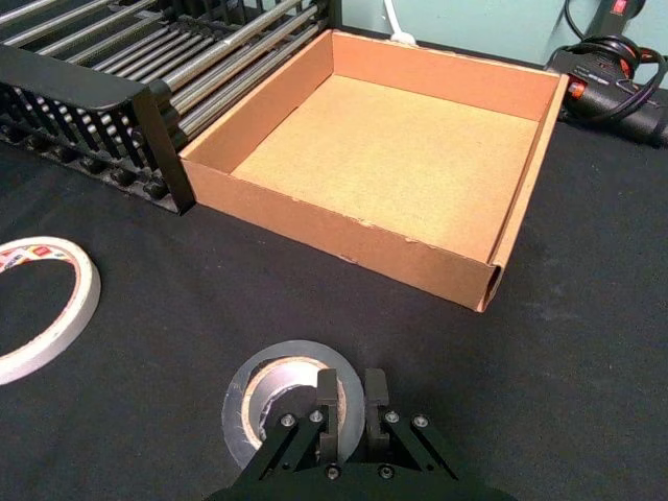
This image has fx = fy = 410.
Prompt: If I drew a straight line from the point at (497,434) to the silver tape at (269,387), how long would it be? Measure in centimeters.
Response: The distance is about 10.4 cm.

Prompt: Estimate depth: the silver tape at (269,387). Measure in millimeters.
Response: 188 mm, roughly.

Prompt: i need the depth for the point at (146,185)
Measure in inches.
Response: Roughly 10.7 in.

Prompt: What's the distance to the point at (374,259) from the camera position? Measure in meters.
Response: The depth is 0.231 m.

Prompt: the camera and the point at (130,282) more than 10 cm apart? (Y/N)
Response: Y

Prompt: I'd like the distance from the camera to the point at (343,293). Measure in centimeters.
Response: It's 23.1 cm away.

